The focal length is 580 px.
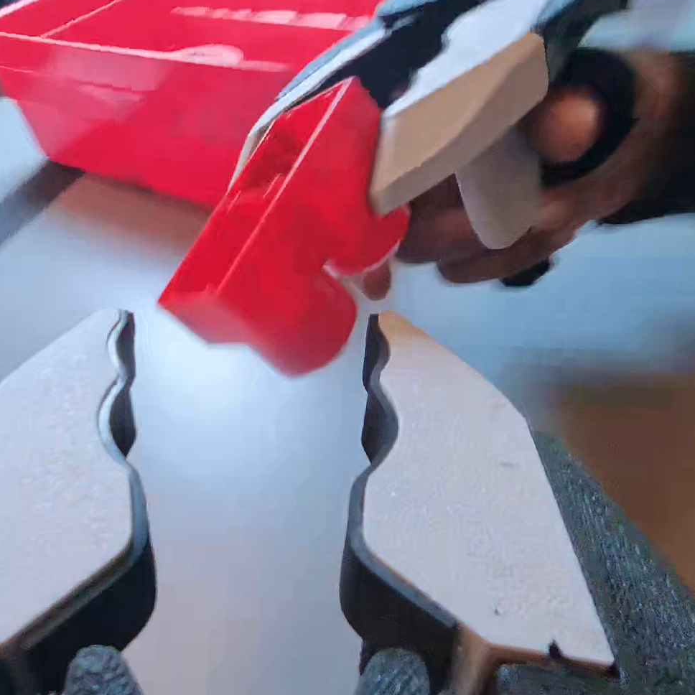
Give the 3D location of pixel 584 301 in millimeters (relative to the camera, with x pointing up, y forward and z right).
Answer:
(22, 312, 111)

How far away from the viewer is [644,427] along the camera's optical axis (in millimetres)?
259

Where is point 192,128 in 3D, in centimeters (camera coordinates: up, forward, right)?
(12.8, 32.8, -9.4)

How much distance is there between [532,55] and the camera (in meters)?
0.14

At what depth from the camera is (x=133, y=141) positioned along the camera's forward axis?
364mm

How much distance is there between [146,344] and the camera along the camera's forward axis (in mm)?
293

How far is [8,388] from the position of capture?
0.296 feet

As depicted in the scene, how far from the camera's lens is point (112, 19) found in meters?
0.47

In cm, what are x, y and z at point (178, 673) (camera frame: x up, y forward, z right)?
(-10.9, 18.5, -5.9)

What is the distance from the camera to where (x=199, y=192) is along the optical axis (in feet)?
1.22

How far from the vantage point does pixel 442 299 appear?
1.033 feet

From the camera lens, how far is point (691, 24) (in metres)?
0.54
